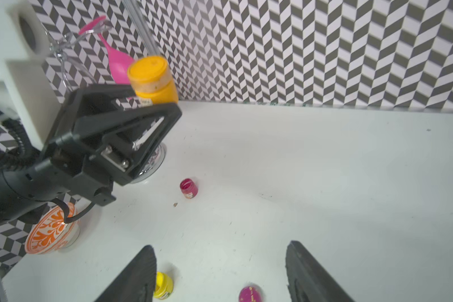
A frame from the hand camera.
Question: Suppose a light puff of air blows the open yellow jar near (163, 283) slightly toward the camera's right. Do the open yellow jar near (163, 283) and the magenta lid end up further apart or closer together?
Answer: closer together

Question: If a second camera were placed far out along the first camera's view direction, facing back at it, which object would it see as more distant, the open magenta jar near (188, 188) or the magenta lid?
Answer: the magenta lid

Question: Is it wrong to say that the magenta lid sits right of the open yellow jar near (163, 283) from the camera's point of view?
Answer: no

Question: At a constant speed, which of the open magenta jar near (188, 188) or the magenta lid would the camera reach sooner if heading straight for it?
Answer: the magenta lid

